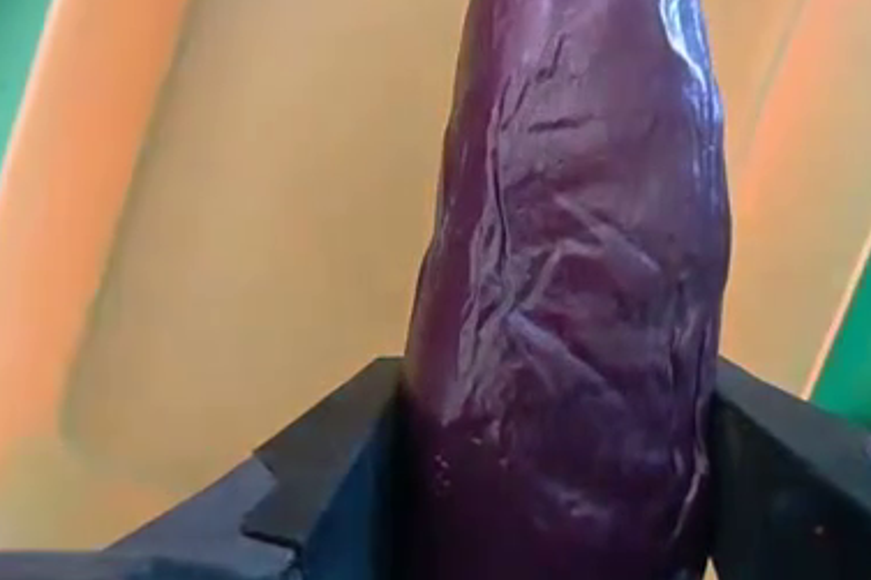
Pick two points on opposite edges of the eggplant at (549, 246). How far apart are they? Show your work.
Physical size ≈ 3.4 cm
Edges: (433, 237), (725, 262)
Size in the image = √((725 - 433)² + (262 - 237)²) = 293 px
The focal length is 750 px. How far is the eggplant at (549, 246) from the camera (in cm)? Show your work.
Distance from the camera = focal length · physical size / size in the image = 750 · 3.4 / 293 = 8.7 cm
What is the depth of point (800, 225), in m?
0.200
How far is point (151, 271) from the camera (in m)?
0.216
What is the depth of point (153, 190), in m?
0.212
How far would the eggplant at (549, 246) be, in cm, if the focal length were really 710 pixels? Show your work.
Distance from the camera = focal length · physical size / size in the image = 710 · 3.4 / 293 = 8.2 cm
